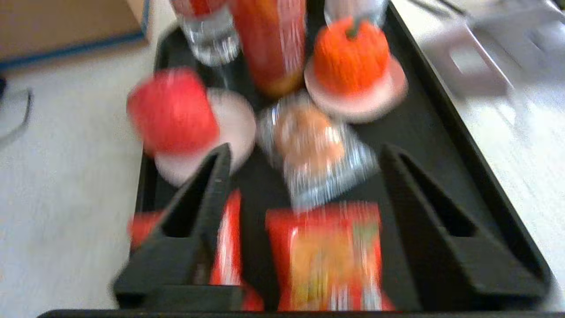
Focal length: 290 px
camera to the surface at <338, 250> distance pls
0.209 m
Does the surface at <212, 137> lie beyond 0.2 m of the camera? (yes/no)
yes
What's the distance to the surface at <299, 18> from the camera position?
0.259 m
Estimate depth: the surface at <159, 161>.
0.295 m
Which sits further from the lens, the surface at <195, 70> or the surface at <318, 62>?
the surface at <195, 70>
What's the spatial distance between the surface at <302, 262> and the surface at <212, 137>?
0.152 m
